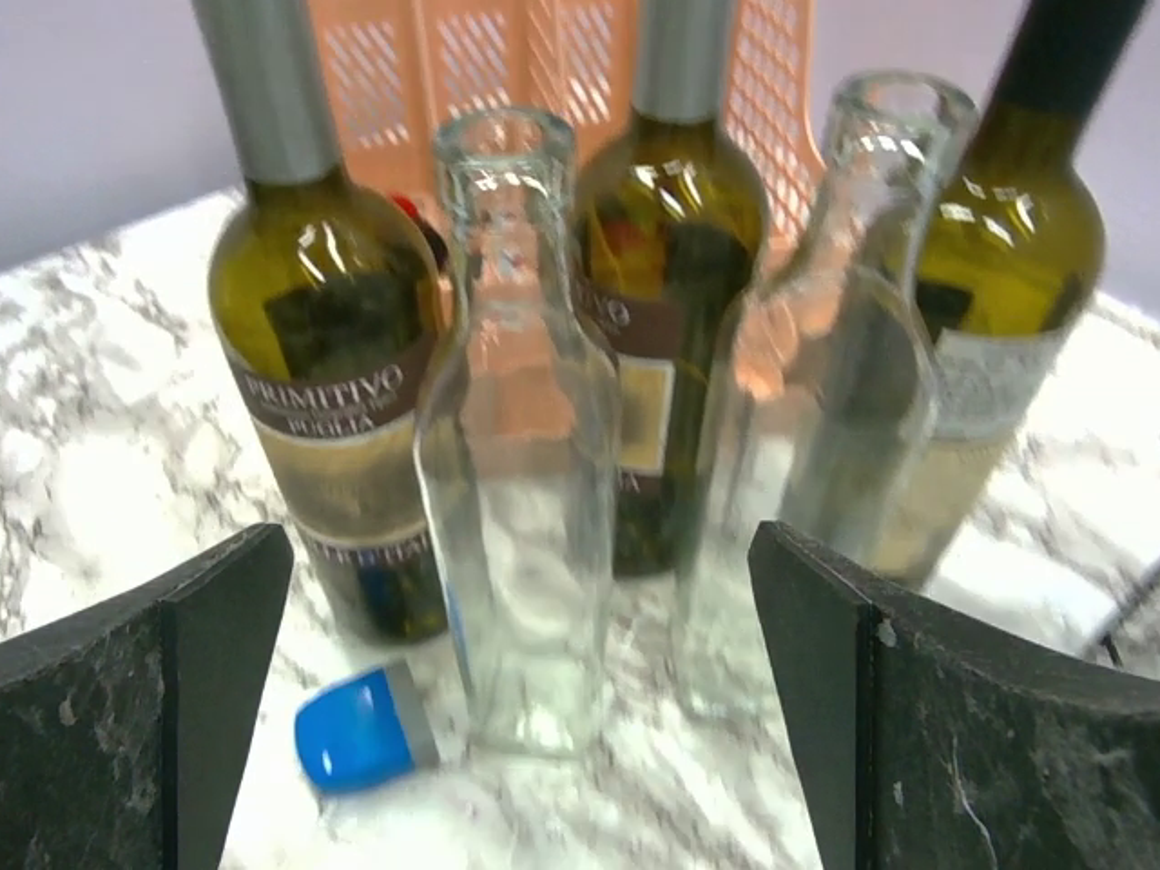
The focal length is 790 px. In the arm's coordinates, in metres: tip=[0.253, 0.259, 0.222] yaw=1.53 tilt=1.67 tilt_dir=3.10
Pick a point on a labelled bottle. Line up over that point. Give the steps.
Labelled bottle: at (323, 285)
Spot straight below the gripper: below the image
Gap right in the image ≈ -0.061 m
Gap up in the image ≈ 0.102 m
Image right, in the arm's axes = (cos(yaw), sin(yaw)) = (cos(1.53), sin(1.53)) = (0.041, 0.999)
Image up, in the arm's axes = (-sin(yaw), cos(yaw)) = (-0.999, 0.041)
Move = gap right × image right + gap up × image up = -0.061 × (0.041, 0.999) + 0.102 × (-0.999, 0.041) = (-0.104, -0.057) m
New position = tip + move = (0.253, 0.259) + (-0.104, -0.057) = (0.149, 0.202) m
Length of the move = √((-0.104)² + (-0.057)²) = 0.119 m
Lined up to begin with (within 0.02 m)? 0.119 ≥ 0.02, so no
